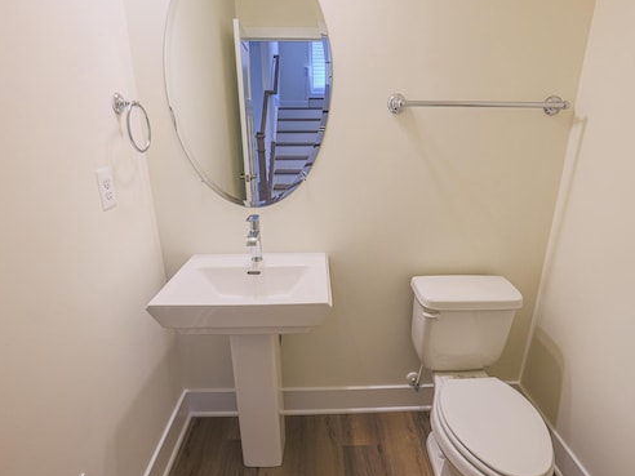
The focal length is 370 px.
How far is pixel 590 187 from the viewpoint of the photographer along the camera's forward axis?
1.31 metres

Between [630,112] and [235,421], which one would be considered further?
[235,421]

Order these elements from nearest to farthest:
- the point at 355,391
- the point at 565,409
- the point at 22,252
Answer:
the point at 22,252, the point at 565,409, the point at 355,391

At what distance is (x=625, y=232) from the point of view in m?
1.15

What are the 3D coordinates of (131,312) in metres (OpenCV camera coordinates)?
(-0.64, 0.26, 1.29)

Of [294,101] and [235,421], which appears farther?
[235,421]

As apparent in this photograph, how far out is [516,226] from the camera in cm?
151

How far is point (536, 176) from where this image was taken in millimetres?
1445

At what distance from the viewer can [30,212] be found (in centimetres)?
86

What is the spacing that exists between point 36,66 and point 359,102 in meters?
0.93

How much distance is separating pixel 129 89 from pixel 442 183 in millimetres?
1176

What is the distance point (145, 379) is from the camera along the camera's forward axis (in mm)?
1380

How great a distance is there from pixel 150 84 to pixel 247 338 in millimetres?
968

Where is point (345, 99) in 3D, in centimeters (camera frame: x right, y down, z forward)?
(10, -49, 135)

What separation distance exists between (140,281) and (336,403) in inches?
41.7

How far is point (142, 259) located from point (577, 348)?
1652mm

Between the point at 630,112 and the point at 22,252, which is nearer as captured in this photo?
the point at 22,252

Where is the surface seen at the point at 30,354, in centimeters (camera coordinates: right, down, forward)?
(-64, 26, 84)

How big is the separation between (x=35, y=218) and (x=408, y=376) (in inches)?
60.1

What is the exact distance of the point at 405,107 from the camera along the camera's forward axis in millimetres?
1363

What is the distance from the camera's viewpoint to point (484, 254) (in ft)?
5.08

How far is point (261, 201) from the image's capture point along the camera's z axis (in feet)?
4.85

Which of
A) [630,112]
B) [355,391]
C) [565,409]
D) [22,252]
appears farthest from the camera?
[355,391]
